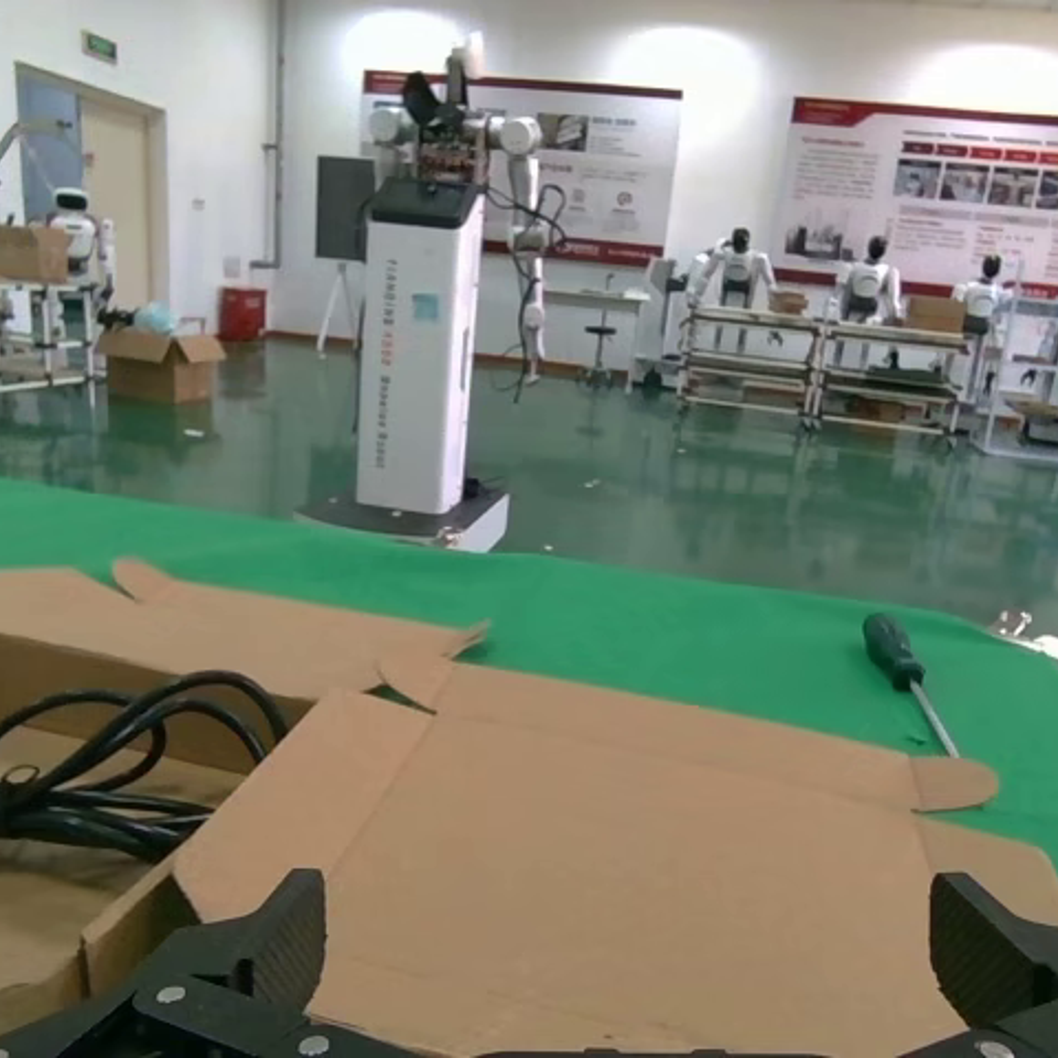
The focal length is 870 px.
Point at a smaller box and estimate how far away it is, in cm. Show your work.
Location: (926, 314)
Edges: (905, 310), (965, 317)
Span in the image = sqrt((965 - 905)**2 + (317 - 310)**2) = 60 px
Actual span ~ 39.0 cm
Distance from the camera = focal length * actual span / span in the image = 870 * 39.0 / 60 = 565.5 cm
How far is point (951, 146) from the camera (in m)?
5.940
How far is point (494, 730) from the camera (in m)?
0.416
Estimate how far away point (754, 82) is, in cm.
606.8
